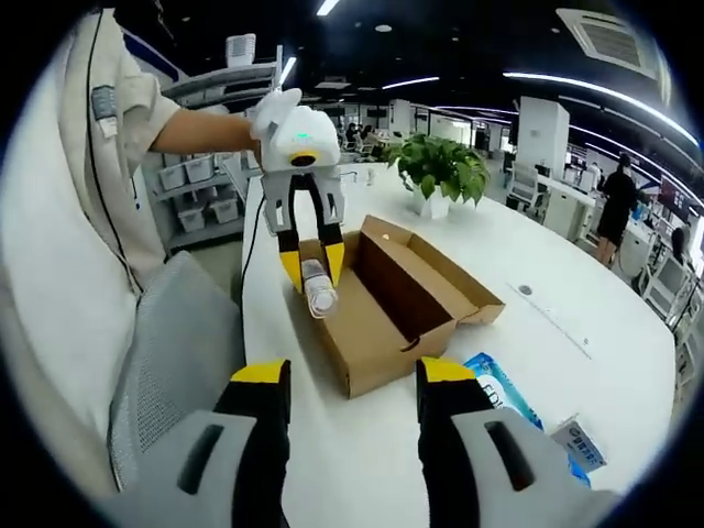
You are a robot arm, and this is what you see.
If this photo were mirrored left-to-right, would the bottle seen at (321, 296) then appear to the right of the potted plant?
Yes.
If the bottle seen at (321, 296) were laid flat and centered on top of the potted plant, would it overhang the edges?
No.
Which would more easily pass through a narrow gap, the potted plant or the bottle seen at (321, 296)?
The bottle.
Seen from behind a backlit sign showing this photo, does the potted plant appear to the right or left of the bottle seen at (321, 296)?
Left.
